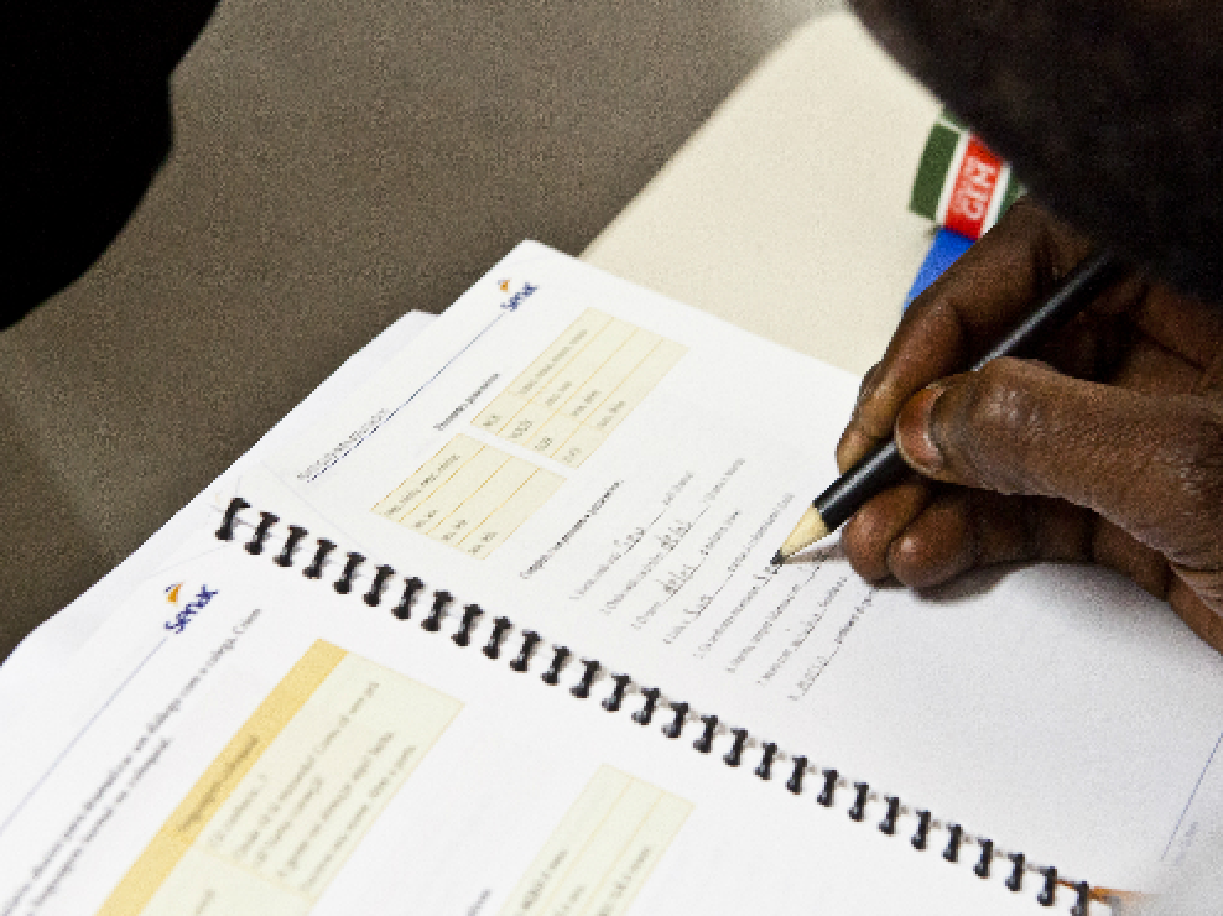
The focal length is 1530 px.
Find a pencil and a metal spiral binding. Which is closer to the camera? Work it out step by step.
Pencil: pixel (887, 451), depth ≈ 41.4 cm
Metal spiral binding: pixel (647, 699), depth ≈ 36.9 cm
Compare the depths: 36.9 < 41.4
Closer: metal spiral binding
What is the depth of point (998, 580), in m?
0.416
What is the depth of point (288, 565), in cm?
38.2
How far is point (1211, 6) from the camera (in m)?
0.245
